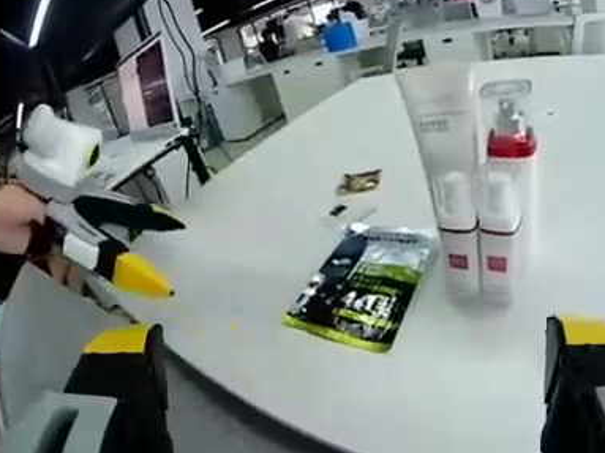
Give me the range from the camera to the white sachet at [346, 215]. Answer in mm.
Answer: 445 millimeters
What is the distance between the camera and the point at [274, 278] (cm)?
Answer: 39.1 centimeters
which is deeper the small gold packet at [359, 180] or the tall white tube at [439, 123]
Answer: the small gold packet
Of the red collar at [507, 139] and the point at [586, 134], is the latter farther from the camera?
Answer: yes
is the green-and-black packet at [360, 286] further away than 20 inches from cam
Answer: no
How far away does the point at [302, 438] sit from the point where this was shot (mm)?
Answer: 237 millimeters
